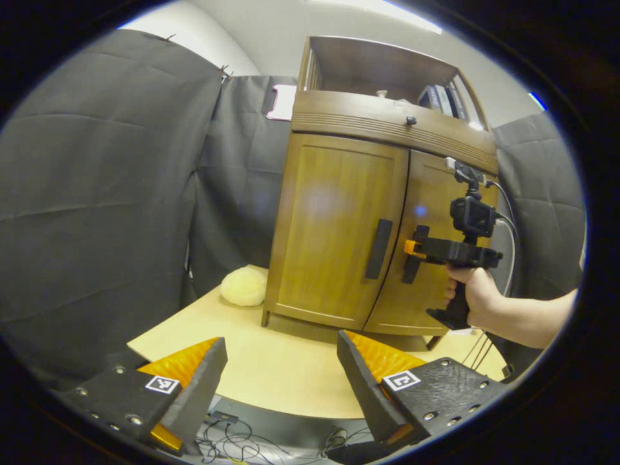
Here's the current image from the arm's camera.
Which is nearest the camera out of the spot at [389, 234] and the spot at [261, 346]? Return JSON.

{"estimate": "spot at [389, 234]"}

If you stretched a string from the spot at [389, 234] straight to the spot at [333, 382], how long would it be? Report lengths in mm. A rough figure will do. Return JSON.

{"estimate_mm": 456}

Say whether the spot at [210, 230] sits closer to the lens than the spot at [435, 232] does. Return JSON.

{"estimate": false}

Measured from the camera, is the spot at [333, 382] farther than the spot at [151, 315]? Return JSON.

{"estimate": false}

The spot at [296, 202] is how far from the camera? Report lengths in mm. A rough figure will do. Return JSON.

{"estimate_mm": 460}

